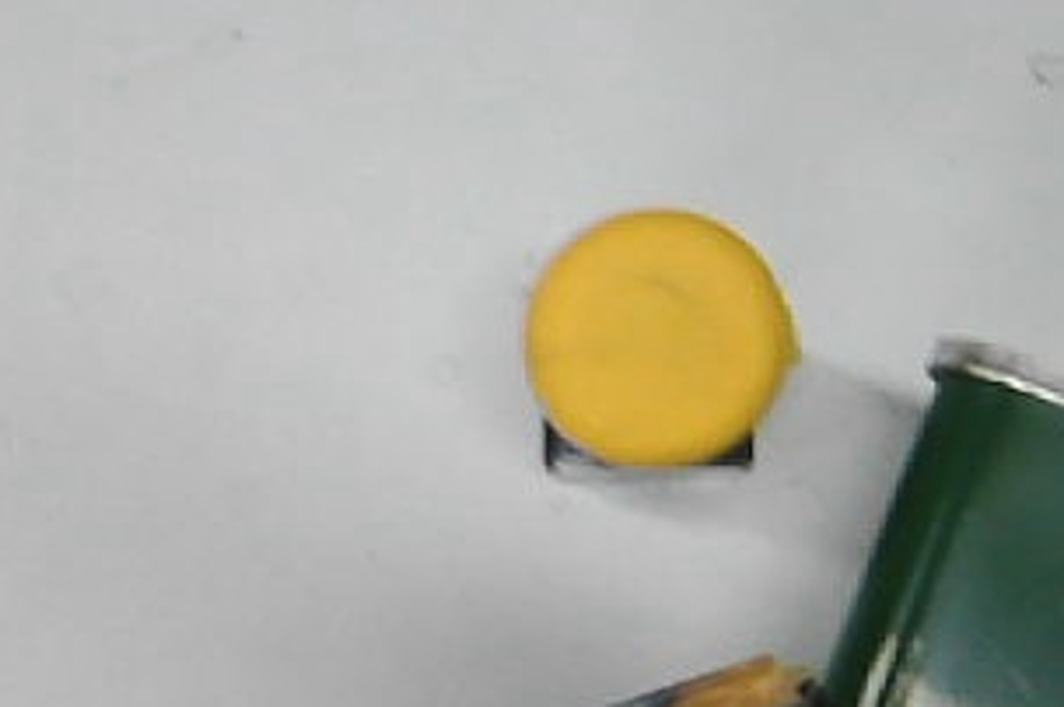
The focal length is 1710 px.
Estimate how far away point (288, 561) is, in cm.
31.4
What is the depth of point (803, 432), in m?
0.321
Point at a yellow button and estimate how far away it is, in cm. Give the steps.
Position in the image: (663, 344)
Edges: (526, 337), (792, 337)
Span in the image = 792 - 526 = 266 px
Actual span ~ 3.8 cm
Depth = focal length * actual span / span in the image = 1710 * 3.8 / 266 = 24.4 cm
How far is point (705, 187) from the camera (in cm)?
32.3
